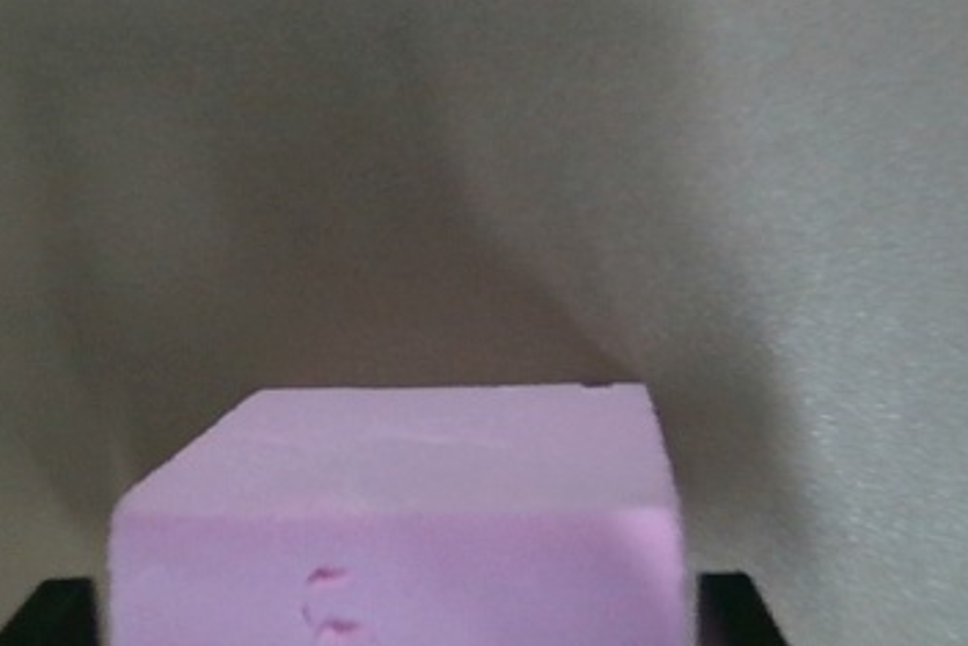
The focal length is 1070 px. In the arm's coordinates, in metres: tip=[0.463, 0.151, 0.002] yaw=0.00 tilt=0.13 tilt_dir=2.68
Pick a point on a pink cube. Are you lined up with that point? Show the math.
Pink cube: pixel (402, 633)
Where the gripper would land: (400, 597)
Offset right in the picture: about 0.009 m
Offset up in the picture: about 0.017 m, after correcting for the viewing angle (in raw pixels, the point is below the landing spot)
Picture right, in the arm's axes = (cos(yaw), sin(yaw)) = (cos(0.00), sin(0.00)) = (1.000, 0.000)
Picture up, in the arm's axes = (-sin(yaw), cos(yaw)) = (0.000, 1.000)
Move = offset right * picture right + offset up * picture up = 0.009 * (1.000, 0.000) + 0.017 * (0.000, 1.000) = (0.009, 0.017) m
Target = tip + move = (0.463, 0.151) + (0.009, 0.017) = (0.472, 0.168) m
Length of the move = sqrt(0.009^2 + 0.017^2) = 0.019 m
Lined up (within 0.02 m)? 0.019 < 0.02, so yes
